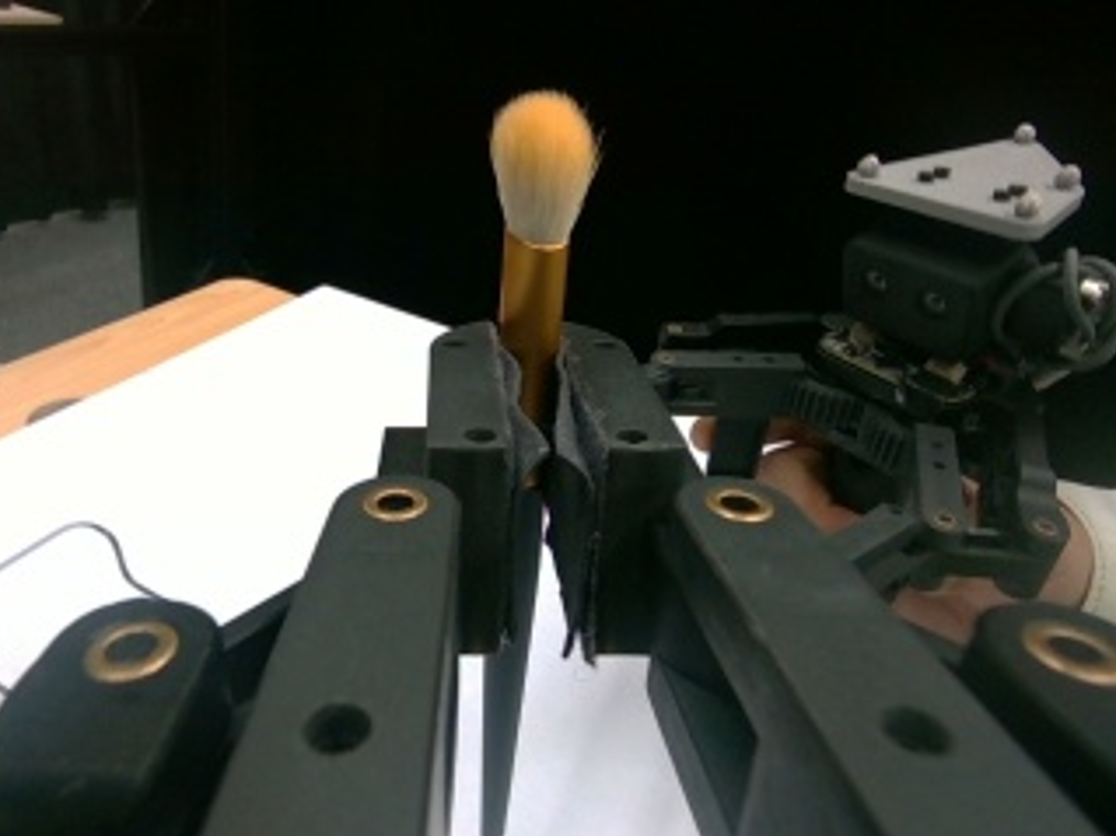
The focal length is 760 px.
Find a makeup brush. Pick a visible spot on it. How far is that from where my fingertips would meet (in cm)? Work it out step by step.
Where the fingertips would meet: at (536, 433), depth ≈ 11.2 cm
Makeup brush: at (544, 145), depth ≈ 9.7 cm
Ahead = object depth - fingertip depth = 9.7 - 11.2 = -1.5 cm
Right of the fingertips ≈ 0.0 cm
Down from the fingertips ≈ -3.7 cm
Distance = sqrt(ahead^2 + right^2 + down^2) = sqrt((-1.5)^2 + 0.0^2 + (-3.7)^2) = 4.0 cm
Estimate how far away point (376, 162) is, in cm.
122.5
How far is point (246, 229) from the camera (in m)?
1.462
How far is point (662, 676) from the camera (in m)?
0.085
